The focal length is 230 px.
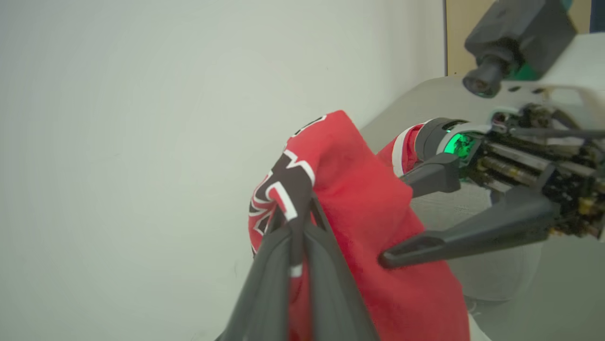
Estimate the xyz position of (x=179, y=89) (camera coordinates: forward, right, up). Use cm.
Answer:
(48.1, -25.9, 16.0)

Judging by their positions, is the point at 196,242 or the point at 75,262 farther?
the point at 196,242

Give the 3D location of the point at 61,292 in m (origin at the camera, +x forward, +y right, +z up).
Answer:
(0.386, -0.432, -0.228)

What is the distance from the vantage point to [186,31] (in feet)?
1.547

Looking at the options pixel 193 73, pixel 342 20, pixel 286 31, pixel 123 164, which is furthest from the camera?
pixel 342 20

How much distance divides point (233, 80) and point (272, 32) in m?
0.182

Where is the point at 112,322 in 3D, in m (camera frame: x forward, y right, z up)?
(0.448, -0.387, -0.318)

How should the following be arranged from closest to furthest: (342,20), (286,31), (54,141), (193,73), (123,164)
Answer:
(54,141) < (123,164) < (193,73) < (286,31) < (342,20)

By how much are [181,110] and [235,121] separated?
5.19 inches

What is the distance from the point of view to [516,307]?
0.441 m

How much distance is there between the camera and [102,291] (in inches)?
16.99

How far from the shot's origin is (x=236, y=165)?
604 millimetres

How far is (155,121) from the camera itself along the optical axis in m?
0.460

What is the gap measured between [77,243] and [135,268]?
0.118 m

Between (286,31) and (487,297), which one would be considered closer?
(487,297)

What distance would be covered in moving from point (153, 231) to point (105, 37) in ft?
1.240

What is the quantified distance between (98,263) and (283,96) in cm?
57.4

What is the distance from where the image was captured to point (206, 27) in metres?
0.498

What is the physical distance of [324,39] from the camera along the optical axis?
2.496 ft

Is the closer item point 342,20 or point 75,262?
point 75,262

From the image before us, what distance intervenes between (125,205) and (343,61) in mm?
790

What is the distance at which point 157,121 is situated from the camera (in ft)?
1.517

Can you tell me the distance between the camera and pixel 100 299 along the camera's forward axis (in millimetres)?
430
